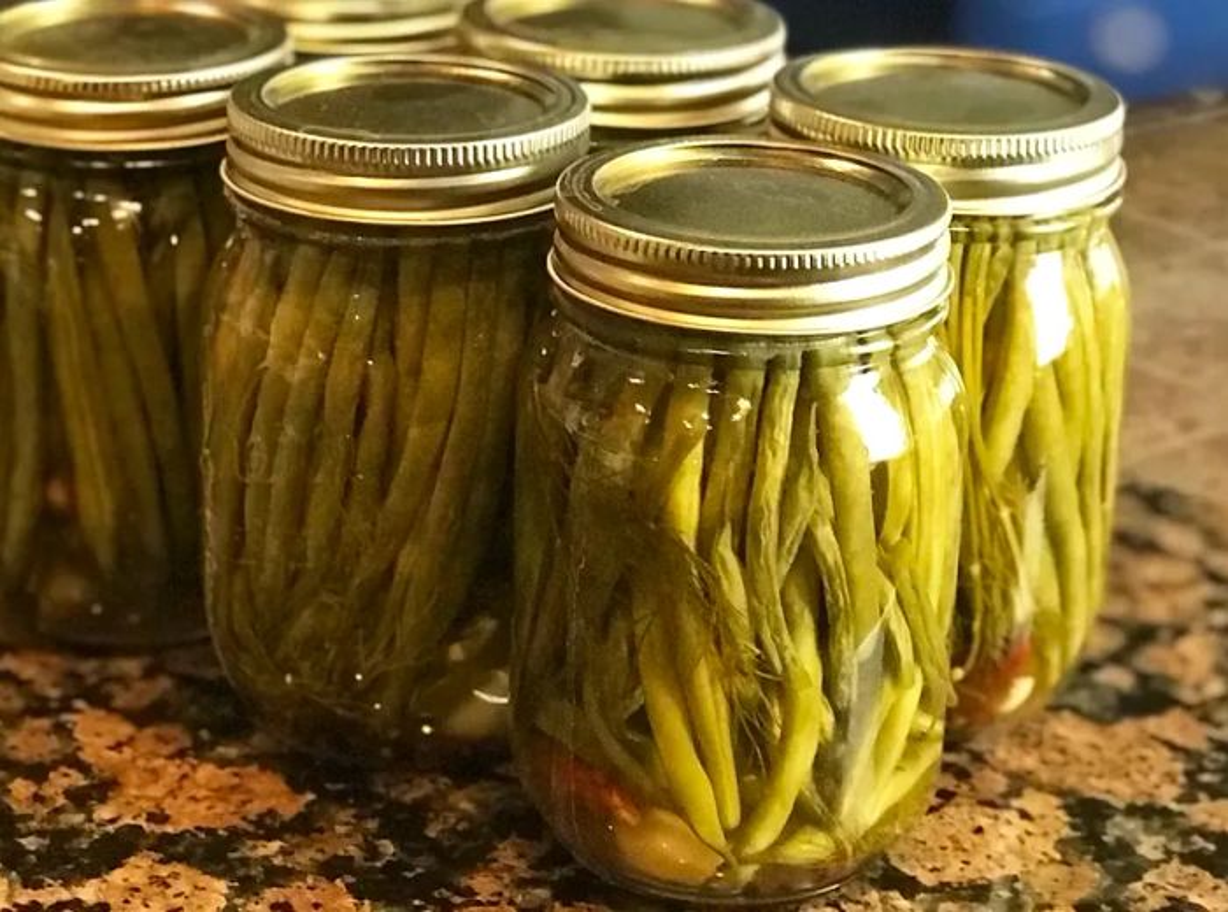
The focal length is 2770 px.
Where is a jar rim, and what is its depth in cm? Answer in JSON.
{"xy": [406, 139], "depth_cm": 53.0}
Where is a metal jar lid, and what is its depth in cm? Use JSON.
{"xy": [751, 239], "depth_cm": 49.2}
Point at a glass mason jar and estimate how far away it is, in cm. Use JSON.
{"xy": [739, 518], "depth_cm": 50.3}
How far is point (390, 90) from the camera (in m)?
0.571
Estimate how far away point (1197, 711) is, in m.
0.618
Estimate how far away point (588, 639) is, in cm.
52.4
